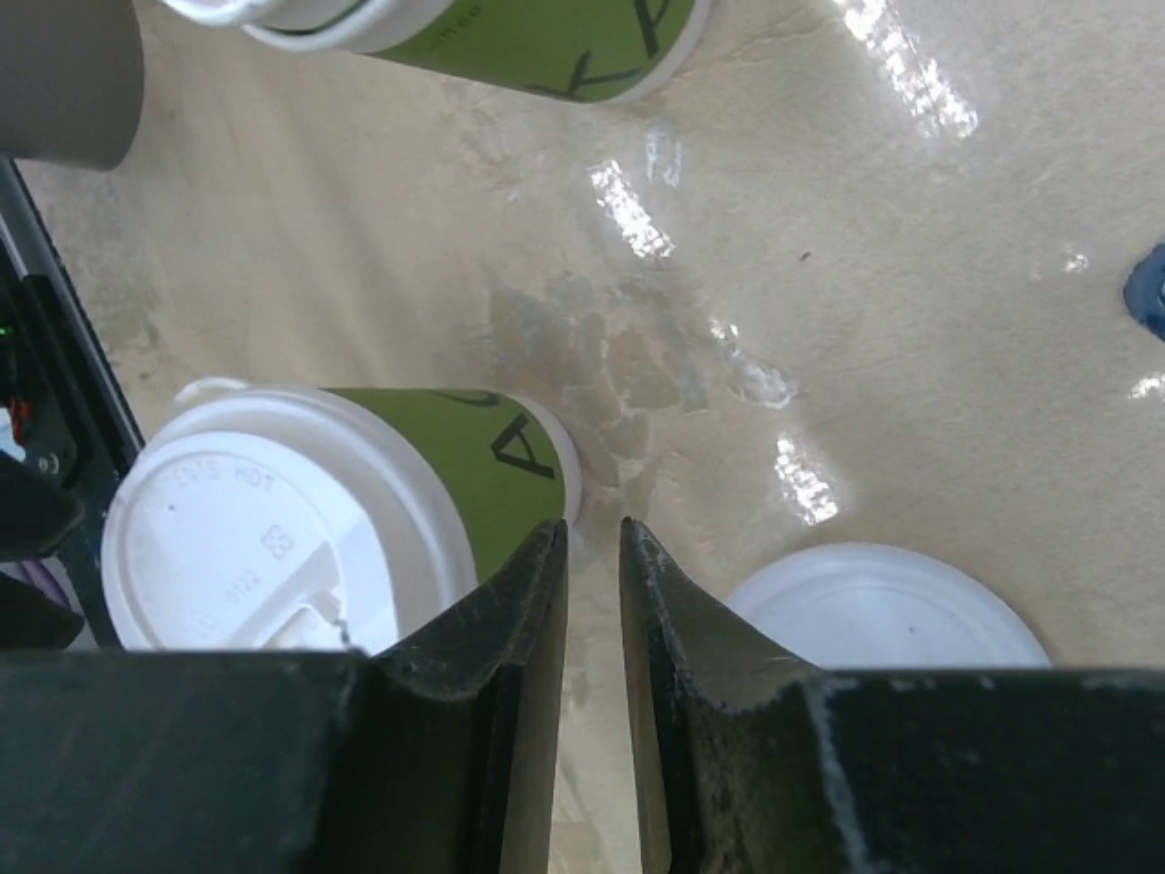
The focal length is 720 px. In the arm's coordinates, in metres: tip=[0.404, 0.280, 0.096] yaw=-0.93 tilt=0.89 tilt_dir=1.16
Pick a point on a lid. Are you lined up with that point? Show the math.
Lid: at (847, 605)
Where the gripper would land if it went straight down: (736, 475)
Offset right in the image ≈ 0.038 m
Offset up in the image ≈ -0.029 m
Image right, in the arm's axes = (cos(yaw), sin(yaw)) = (cos(-0.93), sin(-0.93)) = (0.598, -0.802)
Image up, in the arm's axes = (-sin(yaw), cos(yaw)) = (0.802, 0.598)
Move = offset right × image right + offset up × image up = 0.038 × (0.598, -0.802) + (-0.029) × (0.802, 0.598) = (-0.001, -0.048) m
Goal = tip + move = (0.404, 0.280) + (-0.001, -0.048) = (0.403, 0.232) m
Distance to move = √((-0.001)² + (-0.048)²) = 0.048 m
Lined up (within 0.02 m)? 0.048 ≥ 0.02, so no
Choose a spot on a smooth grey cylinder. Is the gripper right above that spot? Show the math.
Smooth grey cylinder: at (70, 53)
Where the gripper would land if it went straight down: (736, 475)
Offset right in the image ≈ -0.325 m
Offset up in the image ≈ 0.179 m
Image right, in the arm's axes = (cos(yaw), sin(yaw)) = (cos(-0.93), sin(-0.93)) = (0.598, -0.802)
Image up, in the arm's axes = (-sin(yaw), cos(yaw)) = (0.802, 0.598)
Move = offset right × image right + offset up × image up = -0.325 × (0.598, -0.802) + 0.179 × (0.802, 0.598) = (-0.051, 0.368) m
Goal = tip + move = (0.404, 0.280) + (-0.051, 0.368) = (0.353, 0.648) m
Distance to move = √((-0.051)² + 0.368²) = 0.372 m
Lined up (within 0.02 m)? 0.372 ≥ 0.02, so no
